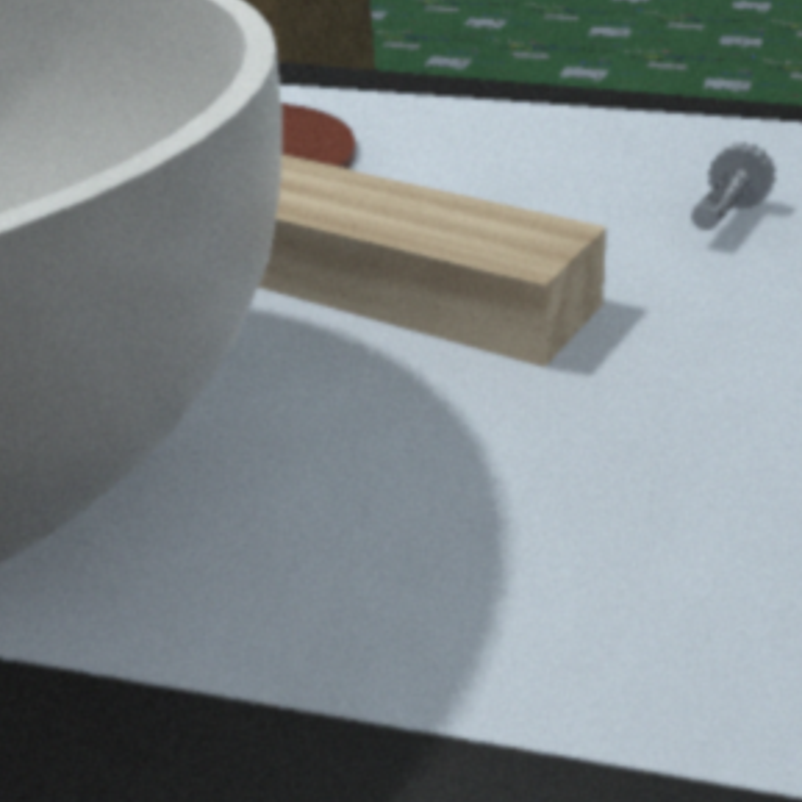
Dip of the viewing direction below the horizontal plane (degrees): 34 degrees
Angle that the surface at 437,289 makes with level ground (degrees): 90 degrees
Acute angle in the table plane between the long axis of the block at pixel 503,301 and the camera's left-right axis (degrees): 33 degrees
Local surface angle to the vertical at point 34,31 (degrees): 6 degrees
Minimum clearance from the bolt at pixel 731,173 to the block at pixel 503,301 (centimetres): 4.1 cm
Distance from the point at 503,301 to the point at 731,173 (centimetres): 10.1 cm
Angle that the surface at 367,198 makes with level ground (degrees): 0 degrees
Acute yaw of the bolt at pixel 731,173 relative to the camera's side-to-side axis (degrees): 57 degrees
